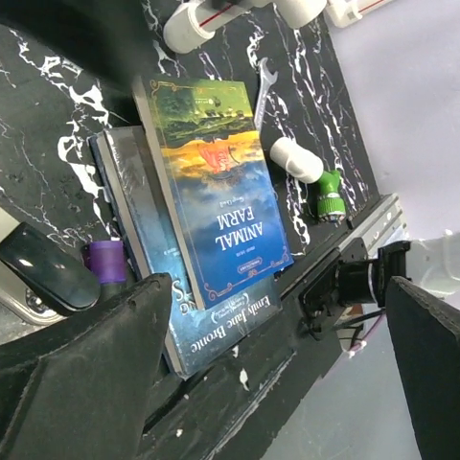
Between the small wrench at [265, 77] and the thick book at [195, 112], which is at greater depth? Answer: The small wrench, it's more distant.
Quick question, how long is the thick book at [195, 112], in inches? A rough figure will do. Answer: It comes to about 8 inches.
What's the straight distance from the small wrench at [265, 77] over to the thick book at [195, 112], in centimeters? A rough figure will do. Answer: My estimate is 18 centimeters.
